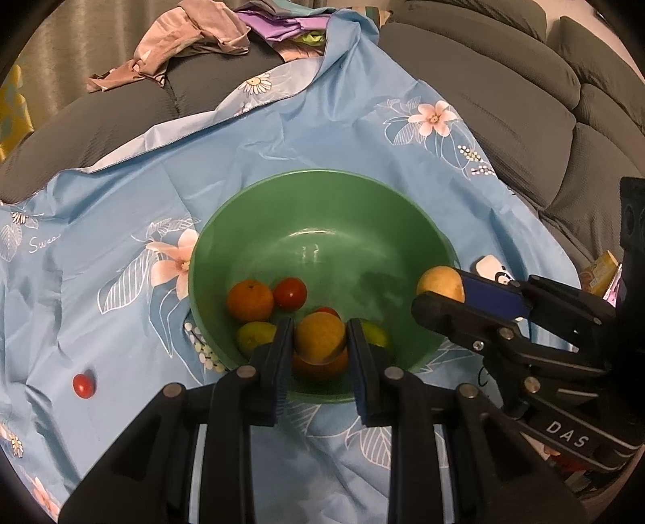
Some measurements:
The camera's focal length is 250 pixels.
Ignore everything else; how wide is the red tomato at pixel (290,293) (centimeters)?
3.0
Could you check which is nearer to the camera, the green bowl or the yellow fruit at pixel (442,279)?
yellow fruit
